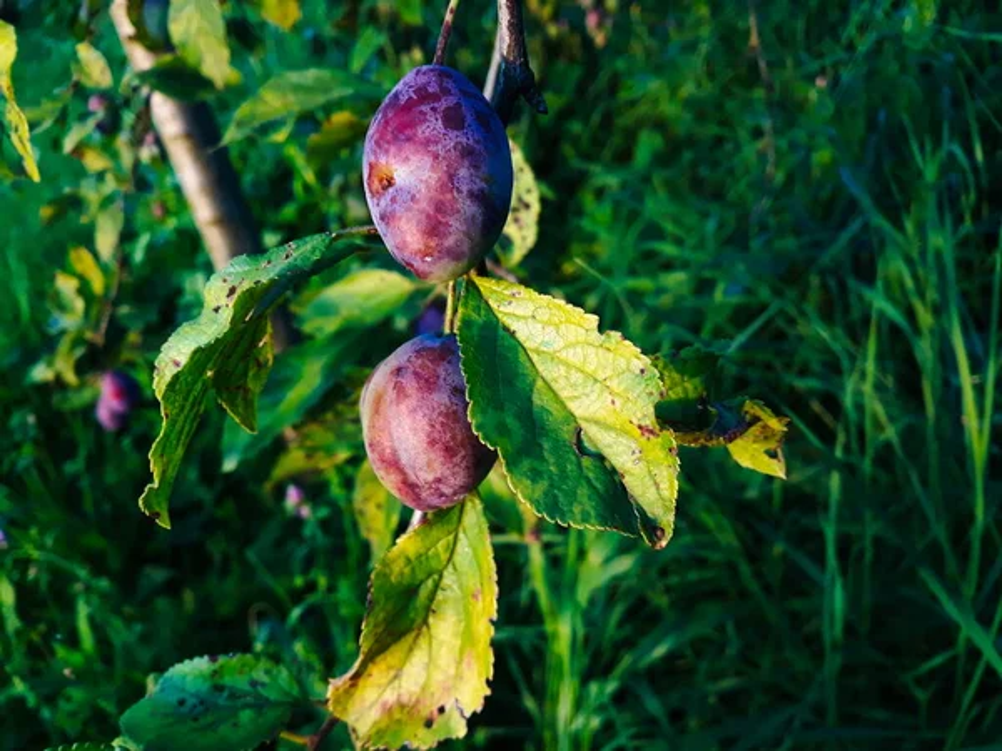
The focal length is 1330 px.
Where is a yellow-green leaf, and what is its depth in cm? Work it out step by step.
Pixel: (566, 411)
Edge pixels: (470, 281), (667, 541)
Apparent size = √((667 - 470)² + (541 - 281)²) = 326 px
Physical size ≈ 6.7 cm
Depth = focal length × physical size / apparent size = 1330 × 6.7 / 326 = 27.3 cm
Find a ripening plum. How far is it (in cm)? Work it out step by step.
Pixel: (438, 174)
Edge pixels: (431, 65), (443, 281)
Apparent size = √((443 - 431)² + (281 - 65)²) = 216 px
Physical size ≈ 4.5 cm
Depth = focal length × physical size / apparent size = 1330 × 4.5 / 216 = 27.7 cm
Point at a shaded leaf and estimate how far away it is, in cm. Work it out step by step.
Pixel: (226, 352)
Edge pixels: (139, 503), (313, 236)
Apparent size = √((313 - 139)² + (503 - 236)²) = 319 px
Physical size ≈ 6.8 cm
Depth = focal length × physical size / apparent size = 1330 × 6.8 / 319 = 28.4 cm
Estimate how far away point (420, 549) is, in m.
0.317
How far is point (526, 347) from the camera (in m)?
0.281
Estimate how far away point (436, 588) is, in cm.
31.9
